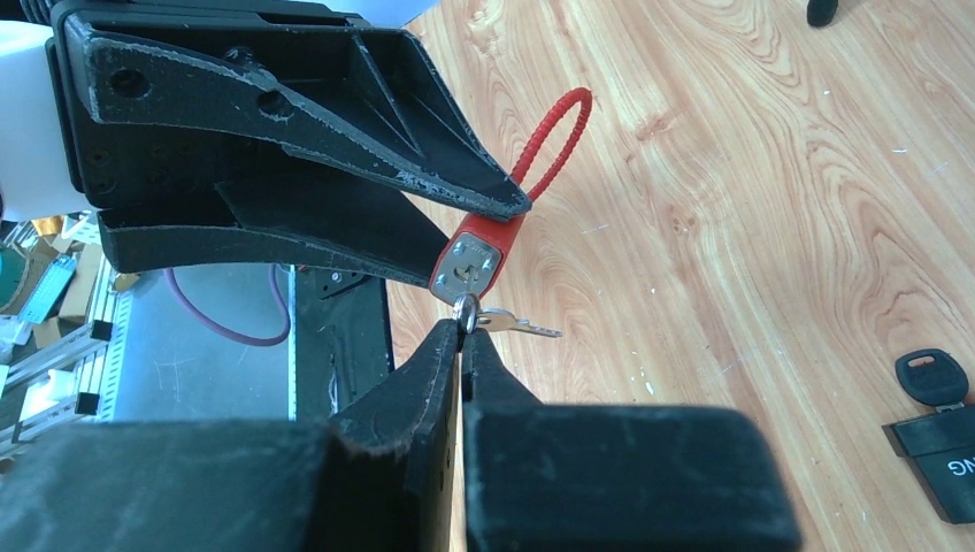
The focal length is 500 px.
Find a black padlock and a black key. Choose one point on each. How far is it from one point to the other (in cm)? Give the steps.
Black padlock: at (933, 439), depth ≈ 23.9 cm
Black key: at (933, 378), depth ≈ 25.3 cm
Gap across the image ≈ 3.0 cm
Depth gap = 25.3 - 23.9 = 1.4 cm
Straight-line distance = √(gap across the image² + depth gap²) = √(3.0² + 1.4²) = 3.3 cm
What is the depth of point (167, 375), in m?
0.63
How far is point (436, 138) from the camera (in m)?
0.17
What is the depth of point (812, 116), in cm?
34.5
